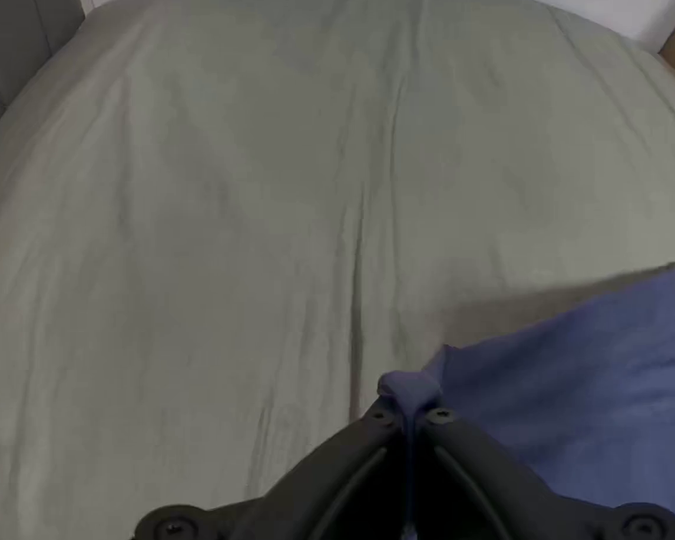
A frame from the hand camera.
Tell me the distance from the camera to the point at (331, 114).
26.7 cm
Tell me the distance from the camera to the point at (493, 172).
24.1 cm
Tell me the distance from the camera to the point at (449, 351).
18.1 cm
